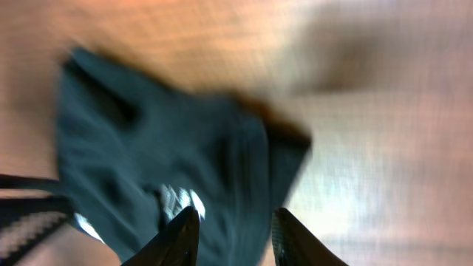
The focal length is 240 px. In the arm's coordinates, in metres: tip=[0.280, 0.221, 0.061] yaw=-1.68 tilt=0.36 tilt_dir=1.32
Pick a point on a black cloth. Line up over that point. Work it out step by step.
Black cloth: pixel (148, 136)
Where the gripper would land: (270, 152)
Offset right in the picture: about -0.091 m
Offset up in the picture: about -0.001 m
Picture right, in the arm's axes = (cos(yaw), sin(yaw)) = (cos(-1.68), sin(-1.68)) = (-0.109, -0.994)
Picture up, in the arm's axes = (-sin(yaw), cos(yaw)) = (0.994, -0.109)
Move = offset right * picture right + offset up * picture up = -0.091 * (-0.109, -0.994) + (-0.001) * (0.994, -0.109) = (0.009, 0.091) m
Goal = tip + move = (0.280, 0.221) + (0.009, 0.091) = (0.289, 0.312) m
Distance to move = sqrt(0.009^2 + 0.091^2) = 0.091 m
Lined up before moving (within 0.02 m)? 0.091 >= 0.02, so no
